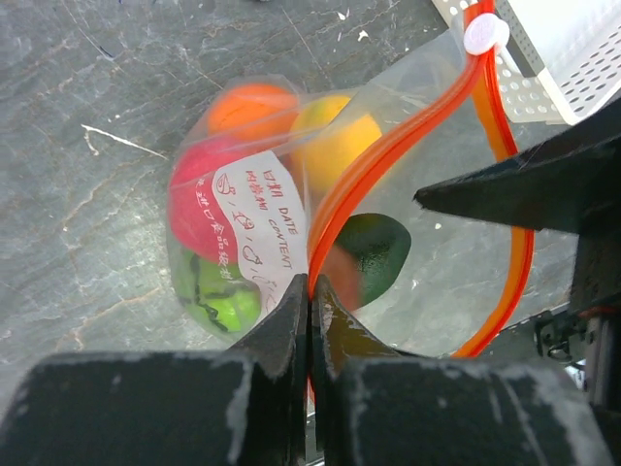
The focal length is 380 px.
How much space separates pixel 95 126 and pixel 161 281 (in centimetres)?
14.0

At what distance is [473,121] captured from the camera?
1.279ft

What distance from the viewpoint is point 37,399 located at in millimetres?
31

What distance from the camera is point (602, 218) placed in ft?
0.52

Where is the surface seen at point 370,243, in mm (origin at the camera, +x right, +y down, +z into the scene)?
(34, 7, 243)

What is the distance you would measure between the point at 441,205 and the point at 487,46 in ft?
0.24

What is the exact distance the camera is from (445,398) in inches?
1.23

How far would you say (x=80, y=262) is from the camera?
320 mm

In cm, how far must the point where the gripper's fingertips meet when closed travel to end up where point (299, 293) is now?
3.0

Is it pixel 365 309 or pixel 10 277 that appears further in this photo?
pixel 365 309

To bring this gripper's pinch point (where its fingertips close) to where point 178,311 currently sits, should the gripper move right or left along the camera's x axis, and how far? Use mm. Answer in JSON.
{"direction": "left", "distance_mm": 125}

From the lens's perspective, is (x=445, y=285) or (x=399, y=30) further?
(x=445, y=285)

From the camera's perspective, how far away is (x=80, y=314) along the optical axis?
0.33 metres

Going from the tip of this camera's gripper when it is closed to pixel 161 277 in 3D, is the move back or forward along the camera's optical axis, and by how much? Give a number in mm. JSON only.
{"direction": "forward", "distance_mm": 190}

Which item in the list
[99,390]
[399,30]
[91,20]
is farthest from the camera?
[399,30]

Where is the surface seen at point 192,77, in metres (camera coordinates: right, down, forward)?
(-0.104, -0.131, 0.317)

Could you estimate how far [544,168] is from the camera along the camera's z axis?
0.473ft

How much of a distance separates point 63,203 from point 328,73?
0.25 m

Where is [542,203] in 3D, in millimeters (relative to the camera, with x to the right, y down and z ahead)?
(98, -12, 162)

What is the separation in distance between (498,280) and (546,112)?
19.0 cm

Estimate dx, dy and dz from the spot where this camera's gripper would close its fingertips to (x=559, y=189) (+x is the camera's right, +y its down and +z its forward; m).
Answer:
(0.100, -0.036, 0.002)

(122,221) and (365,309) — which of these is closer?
(122,221)

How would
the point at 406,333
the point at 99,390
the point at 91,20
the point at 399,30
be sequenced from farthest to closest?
the point at 406,333, the point at 399,30, the point at 91,20, the point at 99,390

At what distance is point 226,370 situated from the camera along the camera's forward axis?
0.108ft

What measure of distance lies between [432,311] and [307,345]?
35.8 cm

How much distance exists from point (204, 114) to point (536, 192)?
25.1 cm

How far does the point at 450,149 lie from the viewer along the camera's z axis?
1.276 ft
